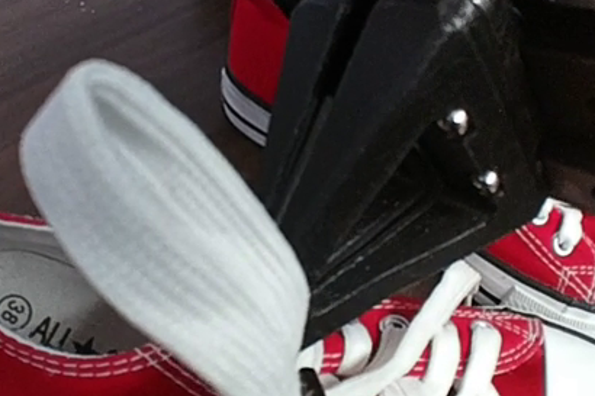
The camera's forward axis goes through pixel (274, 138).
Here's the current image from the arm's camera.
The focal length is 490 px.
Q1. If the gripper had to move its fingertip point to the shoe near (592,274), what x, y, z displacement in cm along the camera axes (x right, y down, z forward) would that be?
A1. (12.0, -0.1, 6.2)

